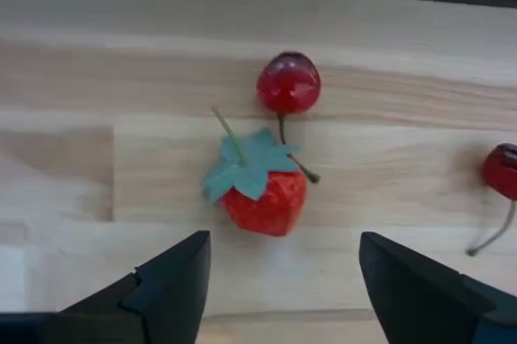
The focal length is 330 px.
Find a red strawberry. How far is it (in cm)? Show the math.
Position in the image: (268, 215)
Endpoints: (224, 204), (303, 204)
Size in pixels = 303 − 224 = 79 px
True size ≈ 2.8 cm
Depth = focal length × true size / size in pixels = 330 × 2.8 / 79 = 11.7 cm
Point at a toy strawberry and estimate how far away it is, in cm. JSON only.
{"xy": [254, 180], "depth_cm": 11.1}
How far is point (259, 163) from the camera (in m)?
0.12
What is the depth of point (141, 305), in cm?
6.0
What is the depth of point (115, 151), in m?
0.13
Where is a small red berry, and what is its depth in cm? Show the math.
Position in the image: (288, 80)
Endpoints: (257, 82), (320, 82)
Size in pixels = 320 − 257 = 63 px
True size ≈ 2.3 cm
Depth = focal length × true size / size in pixels = 330 × 2.3 / 63 = 12.0 cm
